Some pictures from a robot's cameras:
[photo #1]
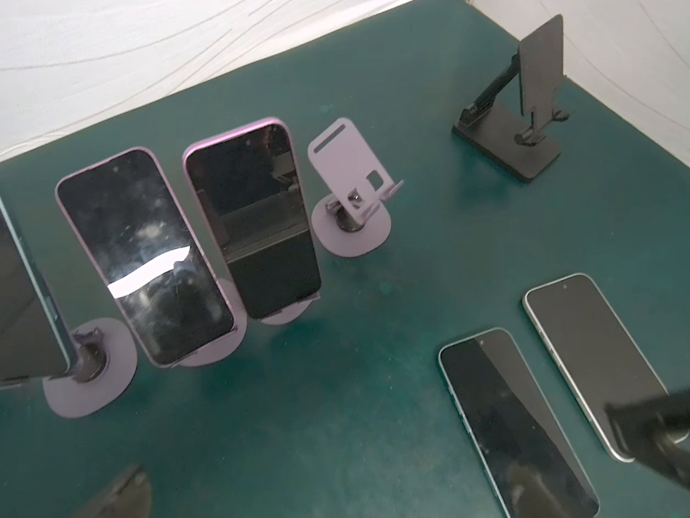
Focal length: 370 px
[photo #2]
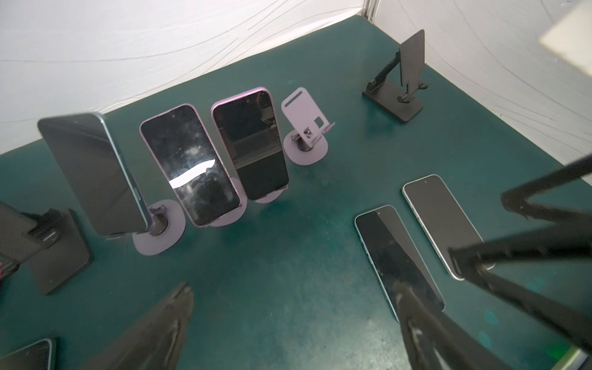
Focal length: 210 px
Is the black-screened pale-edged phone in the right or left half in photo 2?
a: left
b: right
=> a: left
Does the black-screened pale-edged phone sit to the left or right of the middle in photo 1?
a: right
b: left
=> b: left
